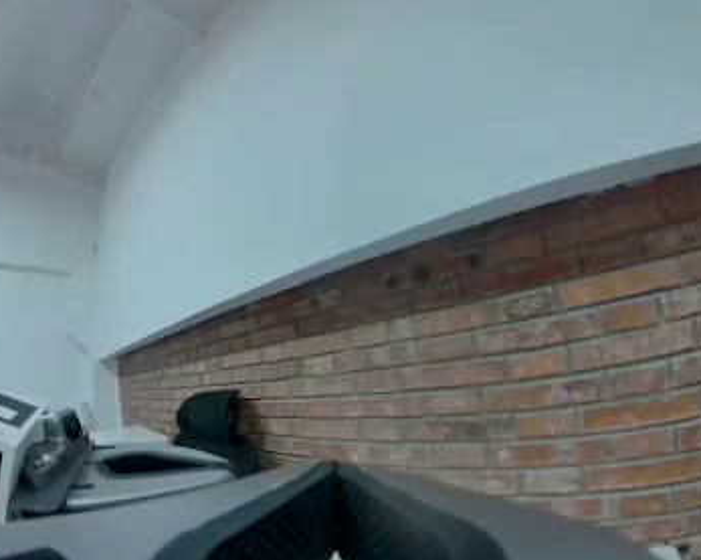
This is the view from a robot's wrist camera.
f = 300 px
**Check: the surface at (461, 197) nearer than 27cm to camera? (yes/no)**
no

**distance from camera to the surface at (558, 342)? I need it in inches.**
19in

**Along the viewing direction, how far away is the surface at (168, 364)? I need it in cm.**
131cm

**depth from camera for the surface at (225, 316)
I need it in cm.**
107cm

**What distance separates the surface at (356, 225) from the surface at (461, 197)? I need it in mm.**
213mm

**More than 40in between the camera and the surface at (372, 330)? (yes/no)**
no

